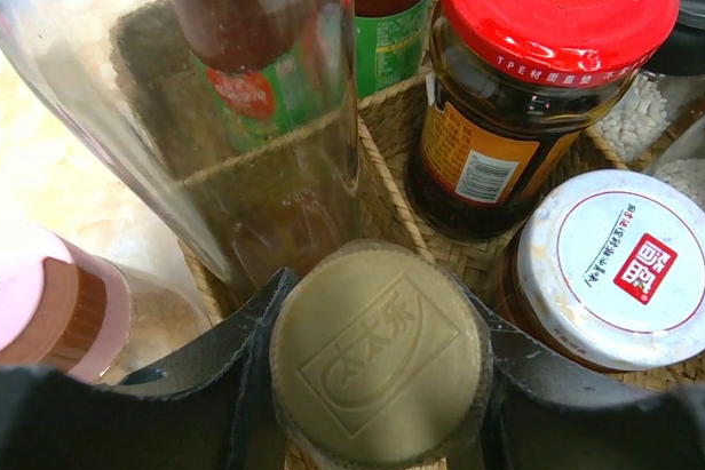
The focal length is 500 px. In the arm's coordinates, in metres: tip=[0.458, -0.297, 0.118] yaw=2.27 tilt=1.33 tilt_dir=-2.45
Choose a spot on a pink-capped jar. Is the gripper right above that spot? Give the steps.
Pink-capped jar: at (29, 302)
Going straight down, the gripper lands at: (366, 348)
Gap right in the image ~ -0.091 m
Gap up in the image ~ -0.010 m (as if seen from straight overhead; perspective puts the point's pixel above the landing spot)
Image right, in the arm's axes = (cos(yaw), sin(yaw)) = (cos(2.27), sin(2.27)) = (-0.644, 0.765)
Image up, in the arm's axes = (-sin(yaw), cos(yaw)) = (-0.765, -0.644)
Move = gap right * image right + gap up * image up = -0.091 * (-0.644, 0.765) + (-0.010) * (-0.765, -0.644) = (0.066, -0.063) m
New position = tip + move = (0.458, -0.297) + (0.066, -0.063) = (0.524, -0.360) m
Distance to move = sqrt(0.066**2 + (-0.063)**2) = 0.091 m
Lined up (within 0.02 m)? 0.091 >= 0.02, so no
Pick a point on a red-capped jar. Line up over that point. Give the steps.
Red-capped jar: at (555, 16)
Going straight down, the gripper lands at: (366, 348)
Gap right in the image ~ 0.050 m
Gap up in the image ~ 0.056 m
Image right, in the arm's axes = (cos(yaw), sin(yaw)) = (cos(2.27), sin(2.27)) = (-0.644, 0.765)
Image up, in the arm's axes = (-sin(yaw), cos(yaw)) = (-0.765, -0.644)
Move = gap right * image right + gap up * image up = 0.050 * (-0.644, 0.765) + 0.056 * (-0.765, -0.644) = (-0.075, 0.002) m
New position = tip + move = (0.458, -0.297) + (-0.075, 0.002) = (0.383, -0.295) m
Distance to move = sqrt((-0.075)**2 + 0.002**2) = 0.075 m
Lined up before moving (within 0.02 m)? 0.075 >= 0.02, so no
